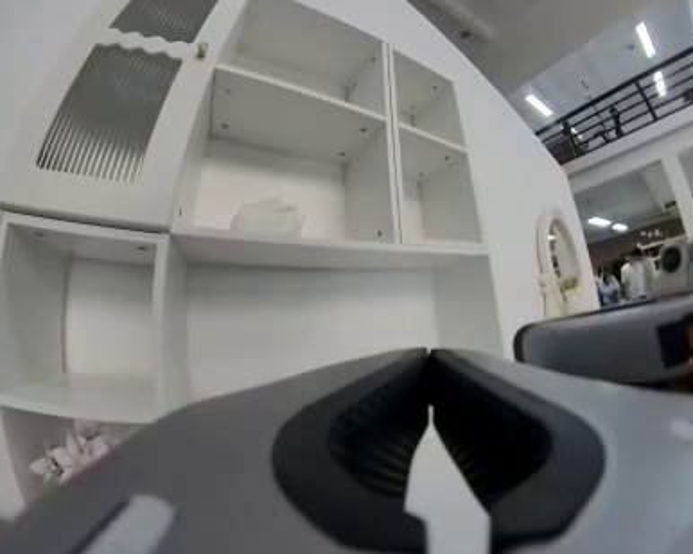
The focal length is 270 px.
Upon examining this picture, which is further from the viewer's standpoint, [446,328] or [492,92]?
[492,92]

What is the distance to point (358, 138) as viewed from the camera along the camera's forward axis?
648 mm

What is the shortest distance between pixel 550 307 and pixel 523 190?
686 mm

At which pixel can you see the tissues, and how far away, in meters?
(270, 219), 0.447 meters

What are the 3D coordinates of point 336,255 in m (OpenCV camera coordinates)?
(-0.021, -0.043, 0.557)

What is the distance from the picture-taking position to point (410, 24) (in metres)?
1.068

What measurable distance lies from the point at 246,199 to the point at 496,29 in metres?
5.714

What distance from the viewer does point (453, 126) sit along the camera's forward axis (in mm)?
731

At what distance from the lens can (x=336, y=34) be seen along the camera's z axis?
59.2 centimetres

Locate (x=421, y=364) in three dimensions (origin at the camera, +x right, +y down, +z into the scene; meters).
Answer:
(0.029, 0.037, 0.109)

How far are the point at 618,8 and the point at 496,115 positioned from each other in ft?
15.239

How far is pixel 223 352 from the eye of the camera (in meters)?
0.608

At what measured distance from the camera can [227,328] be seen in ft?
2.020

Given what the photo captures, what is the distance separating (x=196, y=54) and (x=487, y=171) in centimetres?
123.8

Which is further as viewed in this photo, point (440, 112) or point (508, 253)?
point (508, 253)

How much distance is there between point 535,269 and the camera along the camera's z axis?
1.199 m

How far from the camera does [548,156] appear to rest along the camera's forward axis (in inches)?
63.14

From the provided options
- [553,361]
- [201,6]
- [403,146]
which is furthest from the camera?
[403,146]
